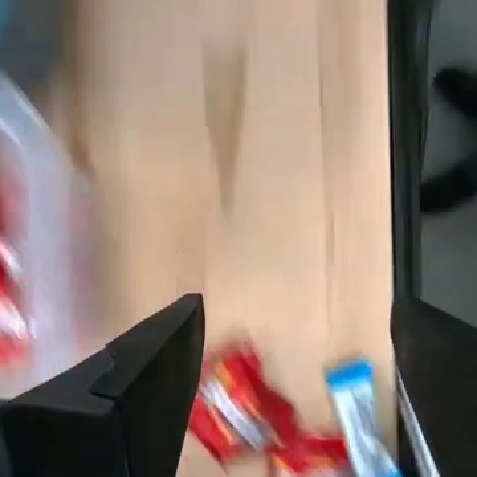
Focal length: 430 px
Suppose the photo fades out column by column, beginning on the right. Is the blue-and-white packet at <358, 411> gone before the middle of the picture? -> Yes.
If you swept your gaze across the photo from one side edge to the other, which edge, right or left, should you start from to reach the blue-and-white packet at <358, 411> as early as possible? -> Right.
